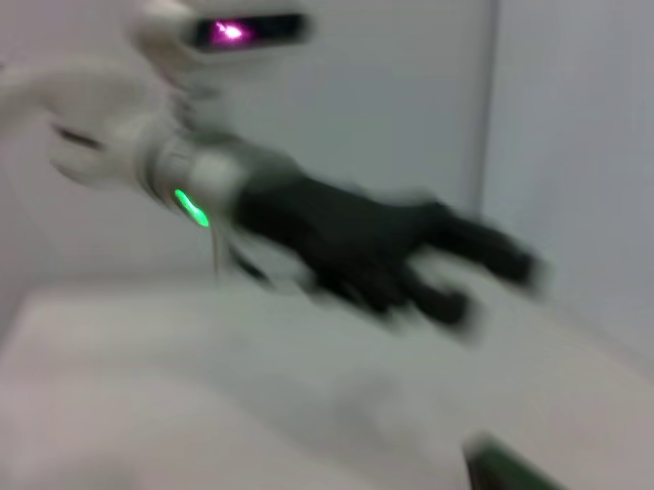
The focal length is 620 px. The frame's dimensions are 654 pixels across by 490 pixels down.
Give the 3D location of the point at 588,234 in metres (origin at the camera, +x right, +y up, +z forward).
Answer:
(0.273, 0.013, 0.671)

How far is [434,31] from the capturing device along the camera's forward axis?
77.6 centimetres

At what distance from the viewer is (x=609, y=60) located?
23.99 inches

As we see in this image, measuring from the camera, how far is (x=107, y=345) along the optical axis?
59.0cm

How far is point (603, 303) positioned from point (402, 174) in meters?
0.307

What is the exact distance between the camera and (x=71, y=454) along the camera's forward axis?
43.0 centimetres

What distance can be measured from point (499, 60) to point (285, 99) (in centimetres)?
27.6

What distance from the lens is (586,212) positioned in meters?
0.668

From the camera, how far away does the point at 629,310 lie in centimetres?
62.8

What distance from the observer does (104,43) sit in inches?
27.30

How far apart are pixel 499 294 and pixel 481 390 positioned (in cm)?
23.2

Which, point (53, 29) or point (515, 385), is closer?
point (515, 385)

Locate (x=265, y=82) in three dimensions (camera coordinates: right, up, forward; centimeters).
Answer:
(-8.3, 19.9, 75.1)

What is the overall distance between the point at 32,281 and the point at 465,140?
0.585 meters

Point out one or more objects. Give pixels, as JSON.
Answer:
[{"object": "case", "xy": [502, 470]}]

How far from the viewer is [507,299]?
0.732 m

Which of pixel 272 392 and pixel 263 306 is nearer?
pixel 272 392

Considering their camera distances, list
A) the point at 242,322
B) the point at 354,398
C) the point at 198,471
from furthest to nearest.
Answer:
the point at 242,322 > the point at 354,398 > the point at 198,471
